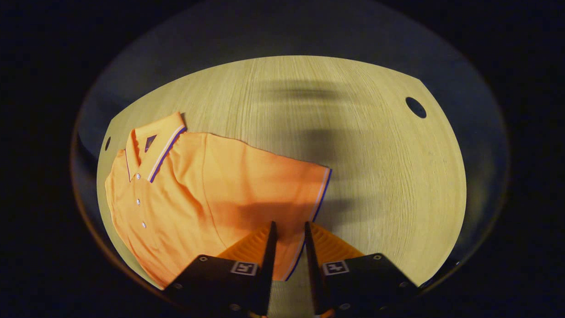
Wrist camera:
1. Which object has the greater depth, the sleeve hem at pixel [324, 188] or the spot at pixel [216, 142]?
spot at pixel [216, 142]
2. Which object has the greater depth, the spot at pixel [364, 128] or the spot at pixel [344, 221]?
spot at pixel [364, 128]
3. Which object has the greater depth, the spot at pixel [343, 196] or the spot at pixel [216, 150]?
spot at pixel [216, 150]
4. Is the spot at pixel [163, 148] more distant from the camera than 31 centimeters? Reply YES or NO.
NO
5. depth from camera for the spot at pixel [235, 200]
Give it in centimeters.
13.9
6. Between the spot at pixel [235, 200] and the sleeve hem at pixel [324, 188], what's the distance? Give it in centimeters.
9.0
7. If I drew a straight line from the spot at pixel [364, 128] to the spot at pixel [216, 142], how long would it be? Give it in centimeters.
18.0
